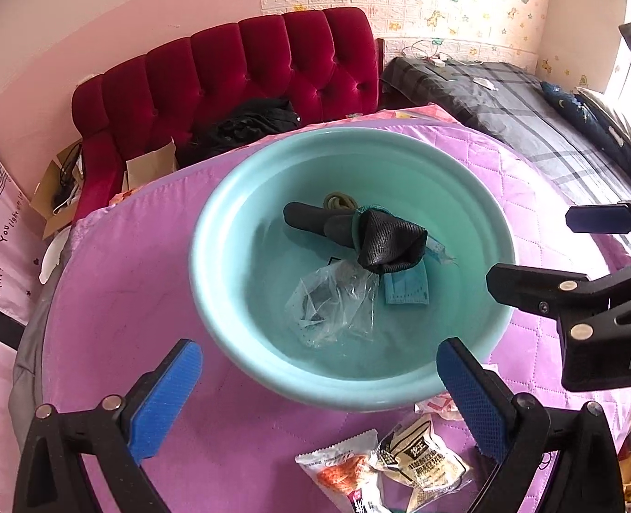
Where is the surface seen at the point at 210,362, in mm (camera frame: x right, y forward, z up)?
(-103, 252, -104)

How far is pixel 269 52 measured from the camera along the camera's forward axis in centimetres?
83.8

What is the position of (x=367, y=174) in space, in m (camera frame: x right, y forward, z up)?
(0.058, 0.304, 0.092)

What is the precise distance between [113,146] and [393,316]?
1109 mm

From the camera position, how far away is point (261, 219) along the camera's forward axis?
287 millimetres

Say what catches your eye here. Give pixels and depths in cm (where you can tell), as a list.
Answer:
- clear plastic bag (331,304)
- blue face mask (407,290): 26.6 cm
- teal cuff (356,231): 23.0 cm
- olive cord coil (340,201)
- teal basin (229,323): 18.2 cm

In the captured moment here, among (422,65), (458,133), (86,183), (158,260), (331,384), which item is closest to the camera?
(331,384)

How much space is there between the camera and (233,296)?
223 mm

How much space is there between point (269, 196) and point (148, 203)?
223mm

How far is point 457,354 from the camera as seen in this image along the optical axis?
91mm

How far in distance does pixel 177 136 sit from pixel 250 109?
0.299 meters

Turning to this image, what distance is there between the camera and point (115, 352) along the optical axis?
25.0 cm

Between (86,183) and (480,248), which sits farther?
(86,183)

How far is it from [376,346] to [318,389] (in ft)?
0.368

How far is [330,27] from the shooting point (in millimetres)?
843

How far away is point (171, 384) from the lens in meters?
0.083

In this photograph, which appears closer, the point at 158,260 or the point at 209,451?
the point at 209,451

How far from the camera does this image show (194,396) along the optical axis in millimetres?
232
